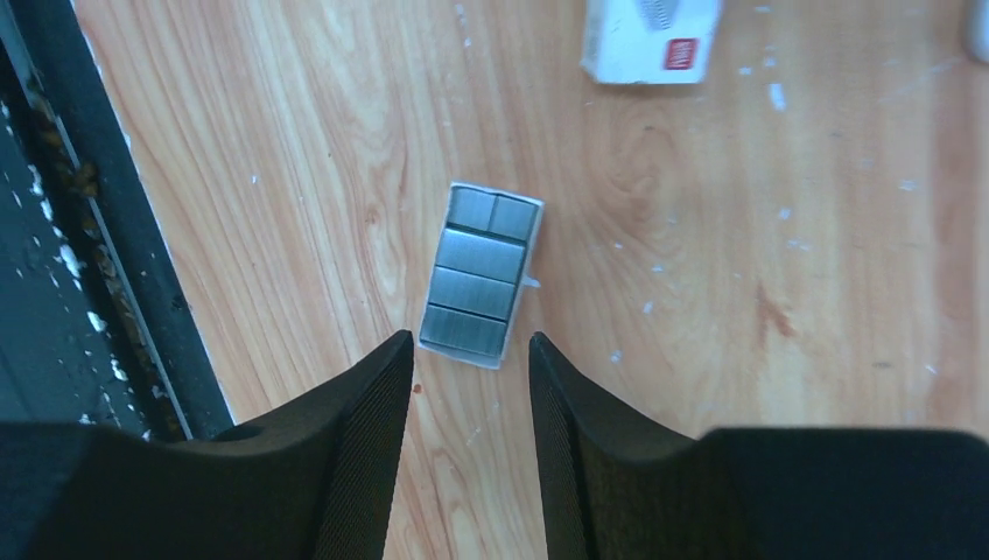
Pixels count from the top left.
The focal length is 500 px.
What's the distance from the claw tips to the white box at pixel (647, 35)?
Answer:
0.101 m
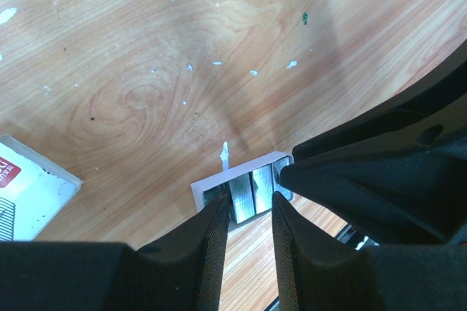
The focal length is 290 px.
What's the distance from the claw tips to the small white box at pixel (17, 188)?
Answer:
0.095 m
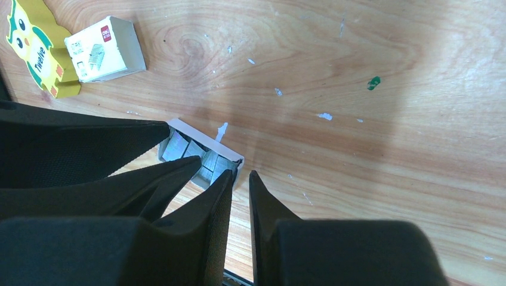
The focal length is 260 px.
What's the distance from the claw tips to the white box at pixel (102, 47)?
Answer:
0.118 m
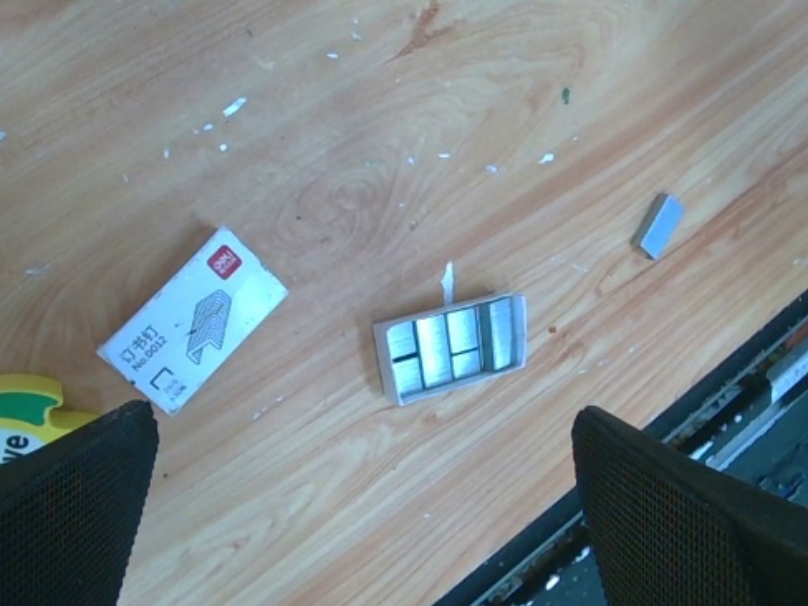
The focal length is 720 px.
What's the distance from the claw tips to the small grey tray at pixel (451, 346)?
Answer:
0.128 m
